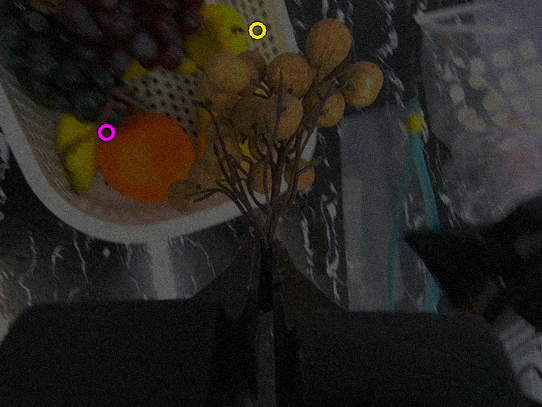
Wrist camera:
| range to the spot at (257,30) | 33.2 cm |
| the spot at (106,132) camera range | 25.4 cm |
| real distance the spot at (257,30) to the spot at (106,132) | 18.3 cm |
